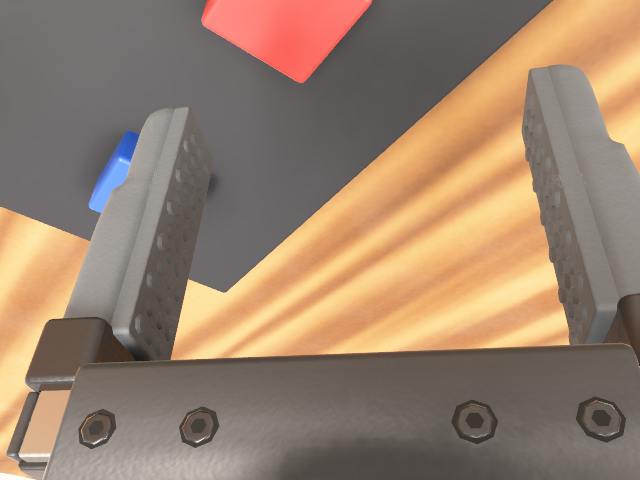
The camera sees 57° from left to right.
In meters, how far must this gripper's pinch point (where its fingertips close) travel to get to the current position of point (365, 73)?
0.089

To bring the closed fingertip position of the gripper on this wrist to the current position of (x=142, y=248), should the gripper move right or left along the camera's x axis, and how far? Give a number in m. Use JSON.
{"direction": "left", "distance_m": 0.039}

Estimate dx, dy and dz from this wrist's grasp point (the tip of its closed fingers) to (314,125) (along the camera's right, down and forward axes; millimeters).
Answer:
(-10, -18, 102)

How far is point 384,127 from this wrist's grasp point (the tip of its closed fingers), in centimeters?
10.4

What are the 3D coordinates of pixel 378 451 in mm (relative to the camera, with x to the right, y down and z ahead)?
(6, 23, 64)

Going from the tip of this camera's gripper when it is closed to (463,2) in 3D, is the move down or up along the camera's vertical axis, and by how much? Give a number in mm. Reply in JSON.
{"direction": "up", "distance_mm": 49}

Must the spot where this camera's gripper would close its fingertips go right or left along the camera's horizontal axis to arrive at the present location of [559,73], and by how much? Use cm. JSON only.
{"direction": "right", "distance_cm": 3.7}

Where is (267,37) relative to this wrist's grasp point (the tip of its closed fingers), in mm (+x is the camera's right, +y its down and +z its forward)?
(-24, -36, 54)

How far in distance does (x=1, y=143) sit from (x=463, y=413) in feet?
0.787

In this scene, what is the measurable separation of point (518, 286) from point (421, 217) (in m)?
0.098

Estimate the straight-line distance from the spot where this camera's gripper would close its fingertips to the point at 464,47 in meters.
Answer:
0.091

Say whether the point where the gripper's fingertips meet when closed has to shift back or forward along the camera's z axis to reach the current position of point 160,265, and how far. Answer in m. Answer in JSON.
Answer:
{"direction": "back", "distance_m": 0.023}

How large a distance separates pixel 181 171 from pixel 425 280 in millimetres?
287

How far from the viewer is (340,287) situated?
0.395m

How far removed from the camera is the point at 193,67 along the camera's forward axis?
21.1 cm

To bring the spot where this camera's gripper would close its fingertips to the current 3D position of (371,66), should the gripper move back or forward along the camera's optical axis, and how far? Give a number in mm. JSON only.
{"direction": "forward", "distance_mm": 80}

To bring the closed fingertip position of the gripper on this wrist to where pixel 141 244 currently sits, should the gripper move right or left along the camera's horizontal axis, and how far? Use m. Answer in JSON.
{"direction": "left", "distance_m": 0.039}

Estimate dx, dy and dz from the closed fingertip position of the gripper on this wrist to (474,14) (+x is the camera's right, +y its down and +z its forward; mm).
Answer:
(42, -46, 62)

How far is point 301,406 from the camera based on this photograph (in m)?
0.069

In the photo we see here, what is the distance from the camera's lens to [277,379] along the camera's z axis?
0.072 meters
